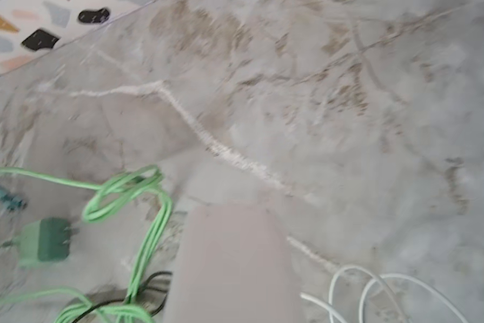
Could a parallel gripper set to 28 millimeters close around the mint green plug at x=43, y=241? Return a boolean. False
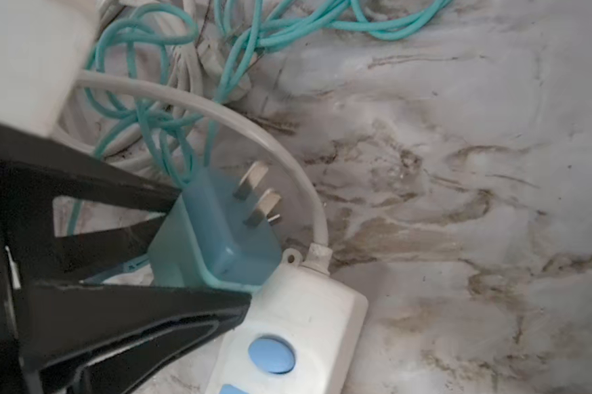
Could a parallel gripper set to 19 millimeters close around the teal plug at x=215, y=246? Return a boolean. False
